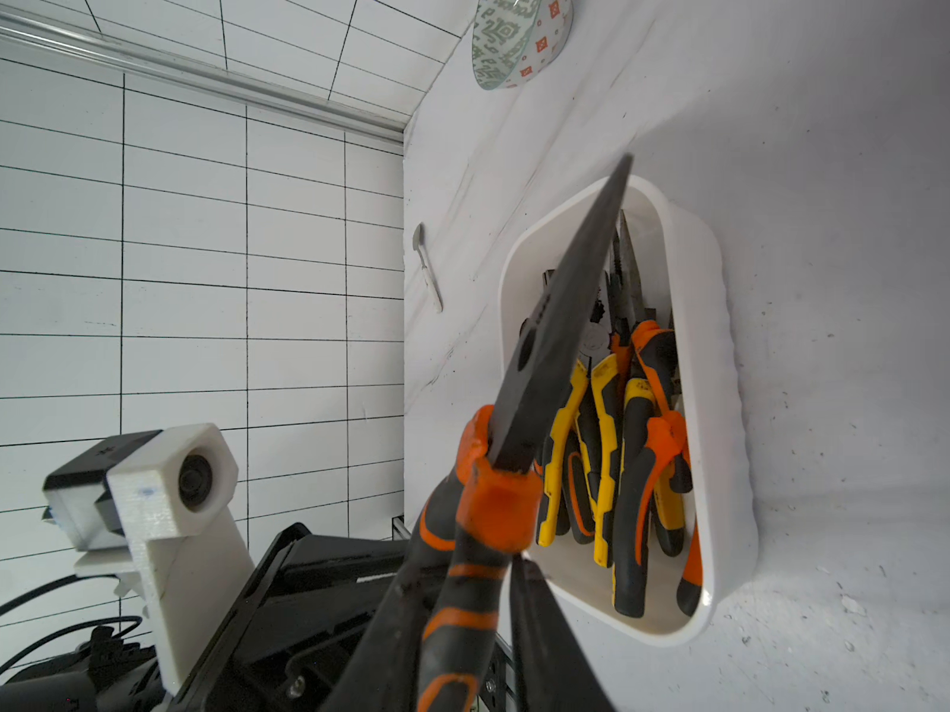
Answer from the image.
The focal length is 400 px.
Is the storage box @ (727, 401) at a distance of less than 79 millimetres from the tips of the gripper fingers? Write 1 for yes and 0 for no. 0
